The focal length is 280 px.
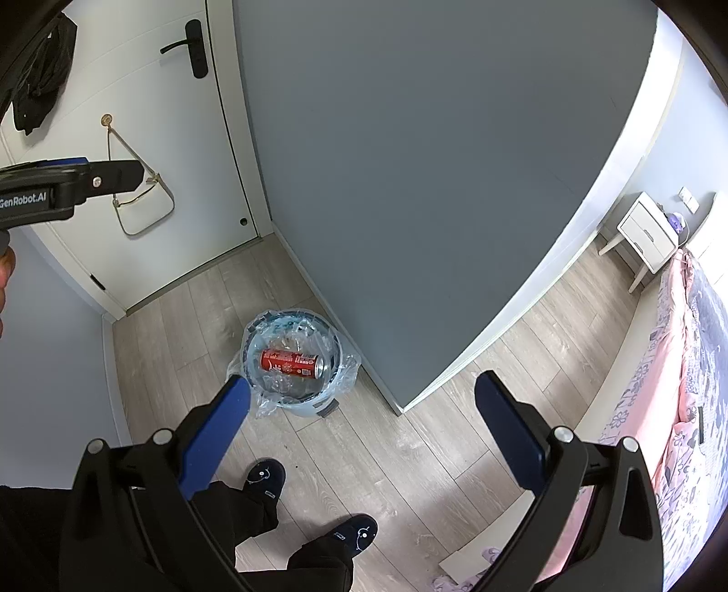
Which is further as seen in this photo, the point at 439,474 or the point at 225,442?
the point at 439,474

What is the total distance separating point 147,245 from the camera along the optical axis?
2.765 feet

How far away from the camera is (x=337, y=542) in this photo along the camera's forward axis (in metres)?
0.553

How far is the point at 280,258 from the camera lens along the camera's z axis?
1160mm

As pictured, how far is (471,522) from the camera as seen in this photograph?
2.145ft

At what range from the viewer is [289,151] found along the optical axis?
592mm

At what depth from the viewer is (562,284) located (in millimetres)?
1190

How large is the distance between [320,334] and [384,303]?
0.654 feet

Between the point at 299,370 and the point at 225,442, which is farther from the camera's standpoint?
the point at 299,370

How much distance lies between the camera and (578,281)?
1.216 m

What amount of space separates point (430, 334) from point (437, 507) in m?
0.646

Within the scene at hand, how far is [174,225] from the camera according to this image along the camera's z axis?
0.875 m

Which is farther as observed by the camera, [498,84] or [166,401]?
[166,401]

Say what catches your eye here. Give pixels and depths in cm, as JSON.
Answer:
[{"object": "floor", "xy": [401, 437], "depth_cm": 81.4}, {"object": "can", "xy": [291, 363], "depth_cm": 59.7}]

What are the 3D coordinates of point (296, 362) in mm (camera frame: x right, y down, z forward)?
(-145, 127, 598)

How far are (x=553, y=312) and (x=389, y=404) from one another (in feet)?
2.906

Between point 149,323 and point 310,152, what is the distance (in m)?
1.019

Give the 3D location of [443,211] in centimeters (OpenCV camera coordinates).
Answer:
(8.7, -10.1, 28.2)
